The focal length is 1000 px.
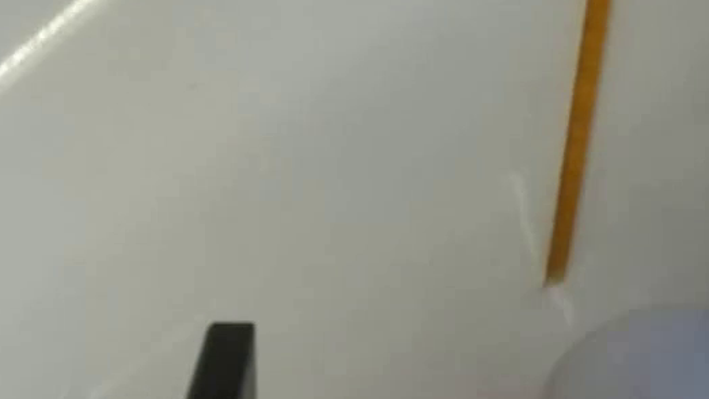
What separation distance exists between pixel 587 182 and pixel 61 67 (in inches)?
5.99

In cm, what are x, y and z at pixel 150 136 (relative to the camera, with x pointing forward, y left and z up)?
(28.1, 5.8, 1.8)

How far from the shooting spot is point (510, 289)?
30.9cm

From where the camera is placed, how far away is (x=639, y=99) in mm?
282

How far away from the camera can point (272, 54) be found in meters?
0.272

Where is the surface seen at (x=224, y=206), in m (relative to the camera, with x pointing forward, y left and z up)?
(0.292, 0.038, -0.002)

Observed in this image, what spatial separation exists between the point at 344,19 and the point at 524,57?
51 millimetres

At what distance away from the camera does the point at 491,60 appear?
27.6cm

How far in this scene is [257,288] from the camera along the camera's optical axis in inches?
11.98

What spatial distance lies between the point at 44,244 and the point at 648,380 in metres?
0.182

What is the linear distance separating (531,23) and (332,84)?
0.056m

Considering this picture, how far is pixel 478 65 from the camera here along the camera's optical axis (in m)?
0.276

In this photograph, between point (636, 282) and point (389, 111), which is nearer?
point (389, 111)

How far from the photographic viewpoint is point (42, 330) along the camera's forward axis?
30.7cm

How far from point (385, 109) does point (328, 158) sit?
0.022 metres

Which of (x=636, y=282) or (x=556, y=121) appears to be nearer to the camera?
(x=556, y=121)

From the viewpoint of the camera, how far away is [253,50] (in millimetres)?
271

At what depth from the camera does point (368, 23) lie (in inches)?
10.61

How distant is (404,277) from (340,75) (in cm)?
6.8

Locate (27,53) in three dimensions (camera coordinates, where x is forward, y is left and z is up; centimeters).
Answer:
(26.9, 8.8, 3.9)
